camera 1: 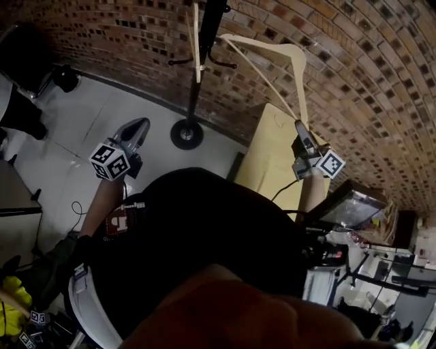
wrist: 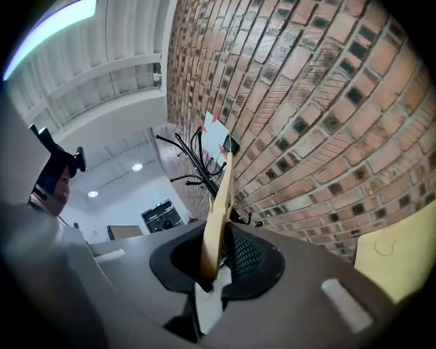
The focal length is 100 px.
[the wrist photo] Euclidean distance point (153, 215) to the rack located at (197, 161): 19.2 feet
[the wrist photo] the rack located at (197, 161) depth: 1.9 feet
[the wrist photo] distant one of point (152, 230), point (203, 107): point (152, 230)
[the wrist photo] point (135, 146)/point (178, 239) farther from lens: point (135, 146)
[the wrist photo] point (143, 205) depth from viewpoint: 15.5 feet
